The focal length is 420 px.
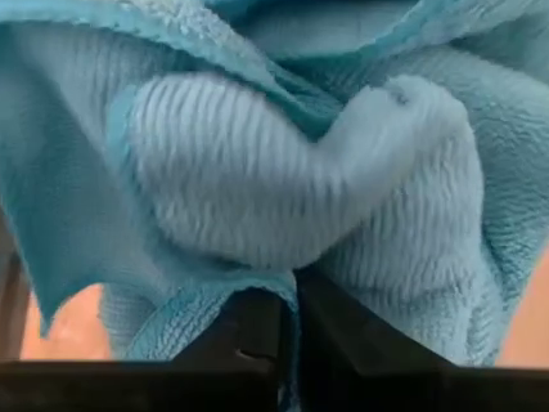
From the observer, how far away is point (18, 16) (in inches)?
2.80

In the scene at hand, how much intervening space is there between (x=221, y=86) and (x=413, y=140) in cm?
3.7

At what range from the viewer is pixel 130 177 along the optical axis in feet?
0.25

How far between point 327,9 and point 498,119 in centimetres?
4.3

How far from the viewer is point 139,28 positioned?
0.238 feet

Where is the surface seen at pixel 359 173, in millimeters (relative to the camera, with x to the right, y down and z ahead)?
(15, -6, 78)

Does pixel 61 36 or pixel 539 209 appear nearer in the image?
pixel 61 36

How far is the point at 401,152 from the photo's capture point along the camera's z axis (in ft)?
0.26

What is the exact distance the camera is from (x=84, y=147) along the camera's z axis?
0.09m

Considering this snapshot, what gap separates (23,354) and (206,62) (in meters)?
0.18

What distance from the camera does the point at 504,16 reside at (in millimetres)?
92

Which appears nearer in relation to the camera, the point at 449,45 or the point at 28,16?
the point at 28,16

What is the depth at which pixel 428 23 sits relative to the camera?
0.09m

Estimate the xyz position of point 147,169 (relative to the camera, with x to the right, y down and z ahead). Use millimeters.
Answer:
(-24, -7, 76)

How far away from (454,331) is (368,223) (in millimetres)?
34

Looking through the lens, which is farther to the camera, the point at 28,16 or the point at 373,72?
the point at 373,72

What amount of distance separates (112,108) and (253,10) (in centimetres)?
3.8

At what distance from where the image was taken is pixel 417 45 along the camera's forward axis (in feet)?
0.30

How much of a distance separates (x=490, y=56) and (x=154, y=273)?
93mm

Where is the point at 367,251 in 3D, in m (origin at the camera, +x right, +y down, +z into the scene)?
(0.019, 0.010, 0.089)

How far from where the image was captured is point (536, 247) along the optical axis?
0.335 feet
